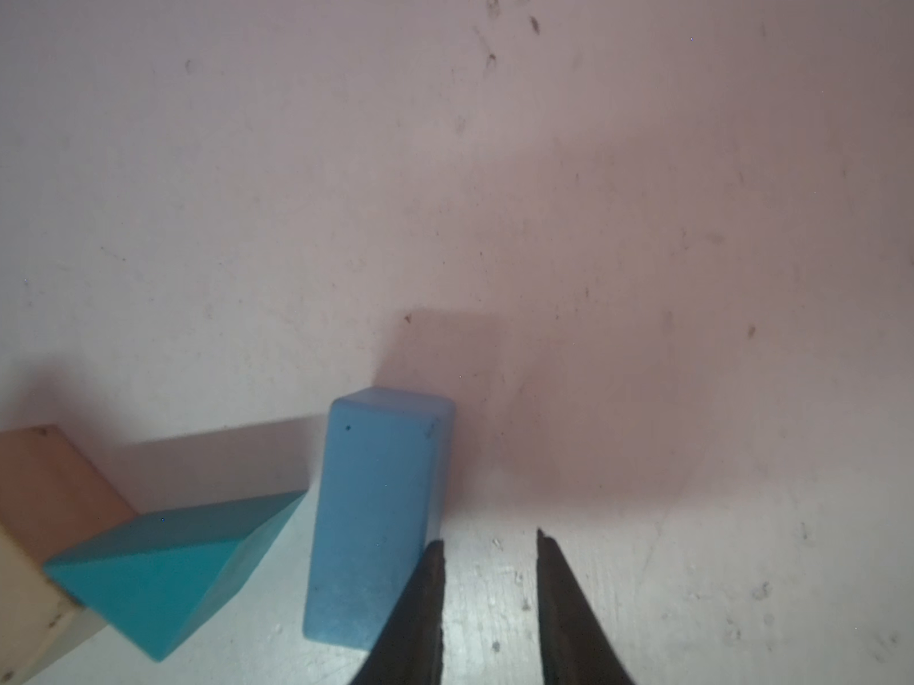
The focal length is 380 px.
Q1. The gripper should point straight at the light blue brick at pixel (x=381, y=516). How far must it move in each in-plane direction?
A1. Left 29 mm / up 9 mm

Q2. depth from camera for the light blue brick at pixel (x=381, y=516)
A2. 96 mm

